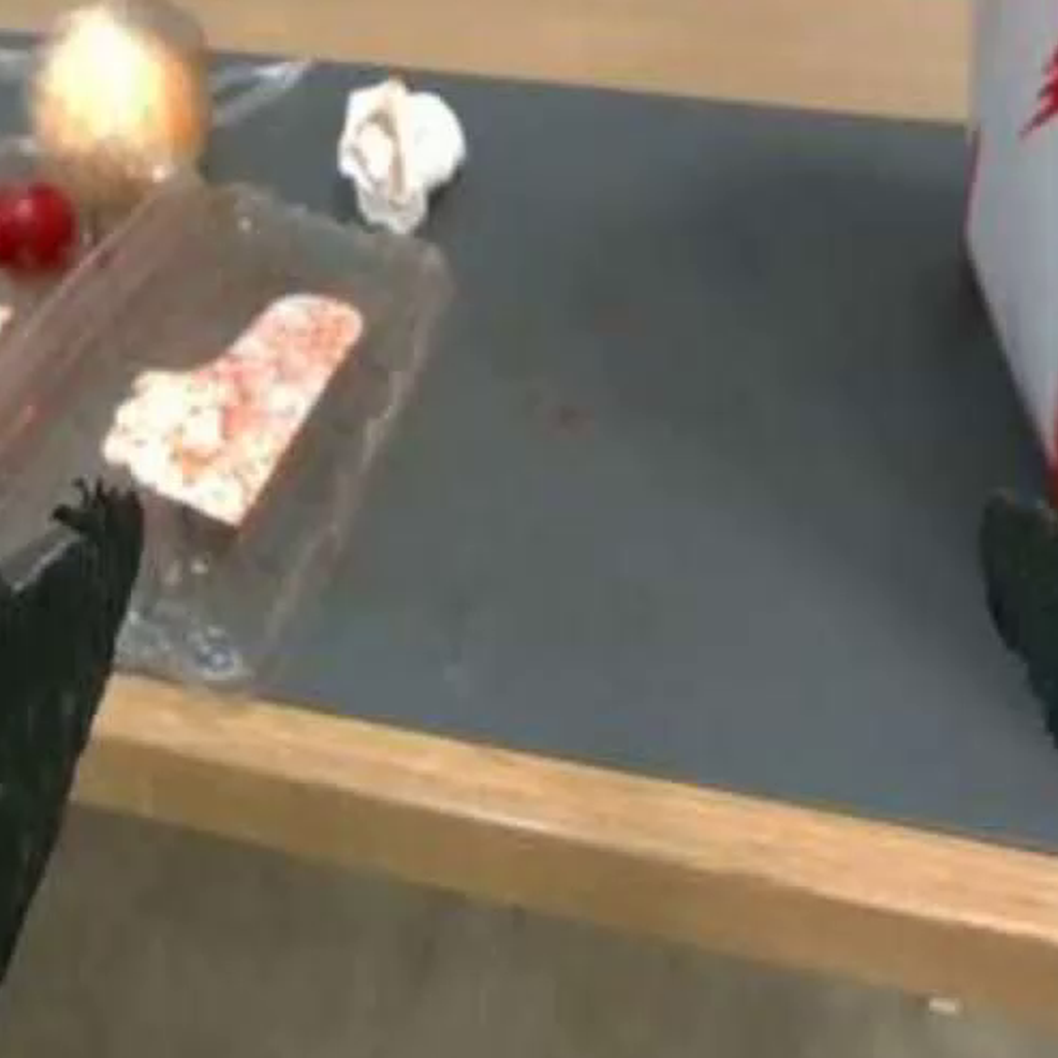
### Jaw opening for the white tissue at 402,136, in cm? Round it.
~5 centimetres.

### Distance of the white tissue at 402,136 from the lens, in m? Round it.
~0.45 metres.

